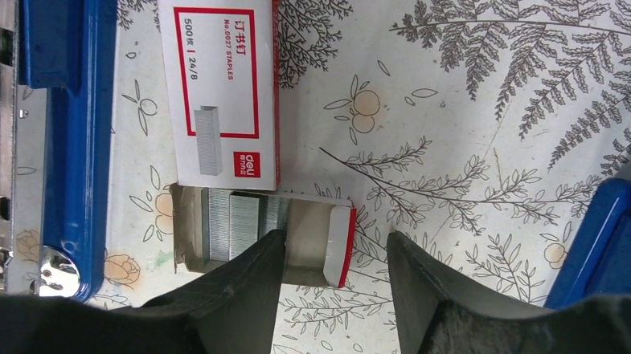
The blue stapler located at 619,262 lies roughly 11.2 cm from the fingertips.
